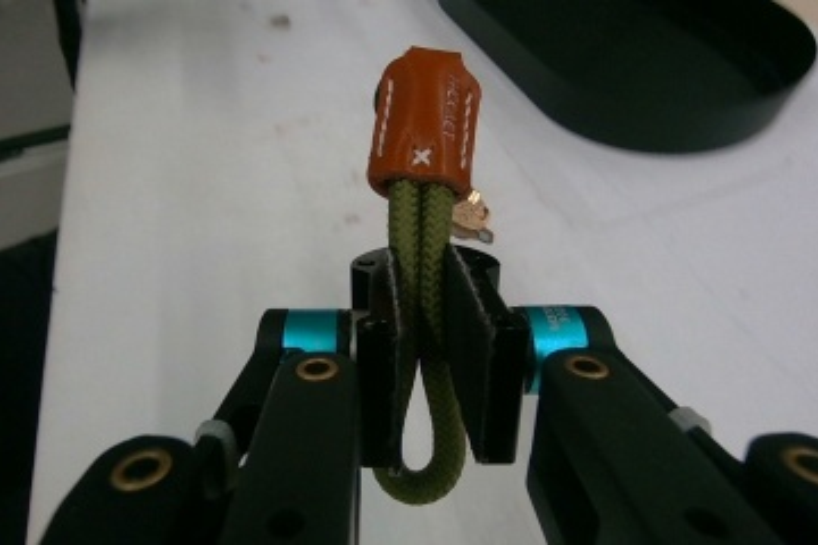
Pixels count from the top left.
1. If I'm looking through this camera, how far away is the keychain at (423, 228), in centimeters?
Roughly 9.1 centimeters.
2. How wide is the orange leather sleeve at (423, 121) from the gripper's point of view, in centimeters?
Somewhere near 1.9 centimeters.
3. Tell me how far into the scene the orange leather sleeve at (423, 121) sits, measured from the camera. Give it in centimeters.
9.2 centimeters.
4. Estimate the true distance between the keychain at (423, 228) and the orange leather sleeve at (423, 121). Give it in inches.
About 0.8 inches, straight-line.
